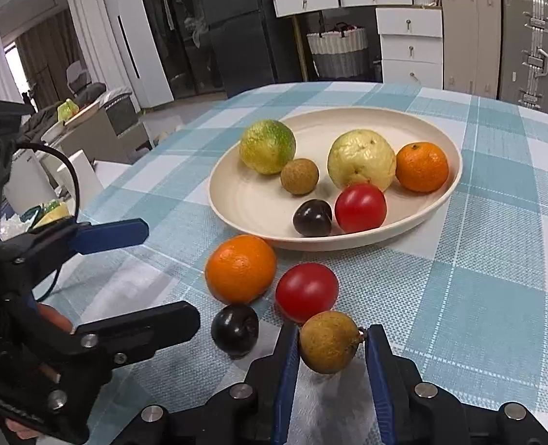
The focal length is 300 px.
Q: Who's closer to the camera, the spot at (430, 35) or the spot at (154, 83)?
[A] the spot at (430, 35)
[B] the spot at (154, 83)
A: A
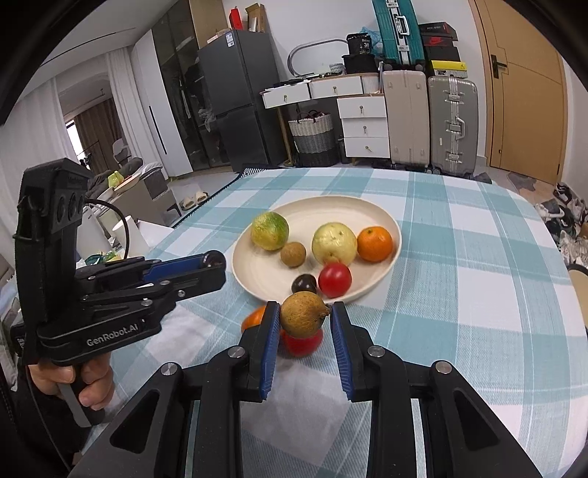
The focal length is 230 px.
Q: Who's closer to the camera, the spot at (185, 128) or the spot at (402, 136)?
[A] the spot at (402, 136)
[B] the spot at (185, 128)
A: A
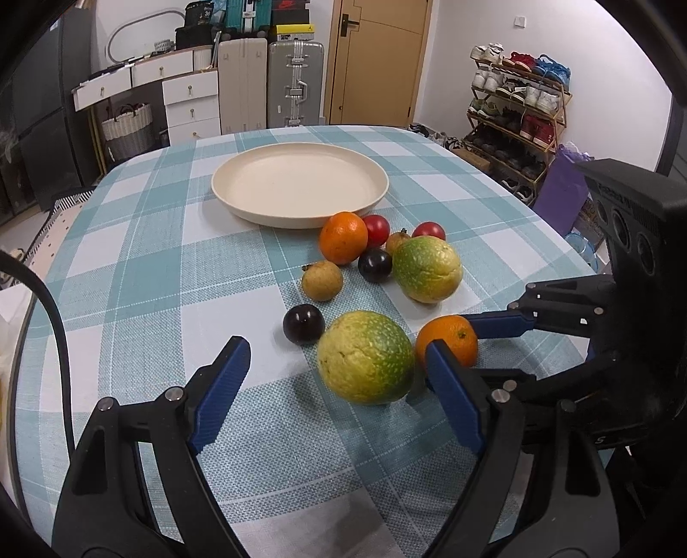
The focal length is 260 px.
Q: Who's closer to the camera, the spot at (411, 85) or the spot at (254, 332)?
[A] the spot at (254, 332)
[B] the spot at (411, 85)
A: A
